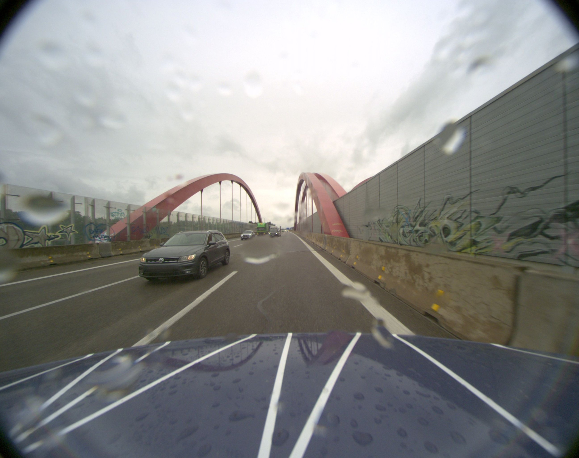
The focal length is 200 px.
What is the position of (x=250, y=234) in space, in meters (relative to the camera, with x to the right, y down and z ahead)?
(-6.85, 0.61, 34.84)

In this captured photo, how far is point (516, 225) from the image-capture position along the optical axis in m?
4.64

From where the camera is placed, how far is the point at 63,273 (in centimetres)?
951

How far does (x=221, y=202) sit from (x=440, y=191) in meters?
43.8

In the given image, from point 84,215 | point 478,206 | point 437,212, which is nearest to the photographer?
point 478,206

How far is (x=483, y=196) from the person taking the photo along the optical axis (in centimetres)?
540

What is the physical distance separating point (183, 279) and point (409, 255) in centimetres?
892

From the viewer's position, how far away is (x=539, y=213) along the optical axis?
419 cm

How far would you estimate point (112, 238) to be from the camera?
1652 cm

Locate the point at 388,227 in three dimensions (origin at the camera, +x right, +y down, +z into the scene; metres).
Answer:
(5.18, -0.22, 10.81)

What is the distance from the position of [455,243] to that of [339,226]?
38.4 ft

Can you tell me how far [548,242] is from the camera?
13.3ft

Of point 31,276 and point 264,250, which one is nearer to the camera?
point 31,276

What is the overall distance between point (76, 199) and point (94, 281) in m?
9.69

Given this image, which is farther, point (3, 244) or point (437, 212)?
point (3, 244)

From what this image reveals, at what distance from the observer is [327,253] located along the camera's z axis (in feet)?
40.6

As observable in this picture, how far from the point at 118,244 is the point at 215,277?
1264 cm

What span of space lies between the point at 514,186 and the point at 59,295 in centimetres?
1228

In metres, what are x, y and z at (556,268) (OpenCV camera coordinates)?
(5.13, 0.72, 3.93)

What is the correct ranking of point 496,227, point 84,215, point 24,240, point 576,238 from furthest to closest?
point 84,215 → point 24,240 → point 496,227 → point 576,238

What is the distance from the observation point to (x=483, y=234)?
5404mm

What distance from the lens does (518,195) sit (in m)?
4.56

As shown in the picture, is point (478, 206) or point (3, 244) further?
point (3, 244)
